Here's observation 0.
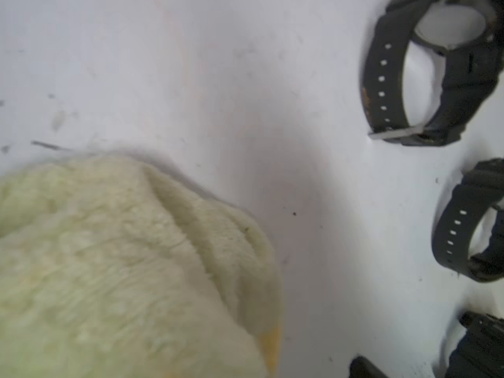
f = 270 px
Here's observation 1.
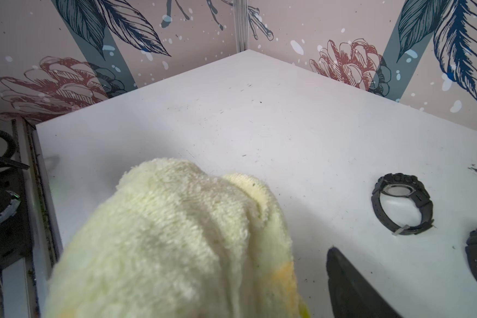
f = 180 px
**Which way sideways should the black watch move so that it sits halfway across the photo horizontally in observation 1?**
left

